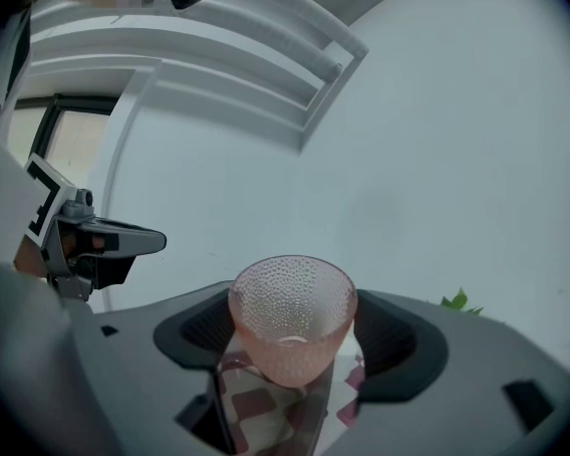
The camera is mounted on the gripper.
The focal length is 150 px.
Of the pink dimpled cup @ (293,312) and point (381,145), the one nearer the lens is the pink dimpled cup @ (293,312).
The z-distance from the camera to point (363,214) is 45.0 cm.
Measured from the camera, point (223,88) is 59.0 cm away.
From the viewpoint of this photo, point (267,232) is 79.9 cm away.
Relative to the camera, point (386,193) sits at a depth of 38.0 cm.
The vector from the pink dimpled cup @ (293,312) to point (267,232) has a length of 69.9 cm.
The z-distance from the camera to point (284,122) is 78.0 cm.
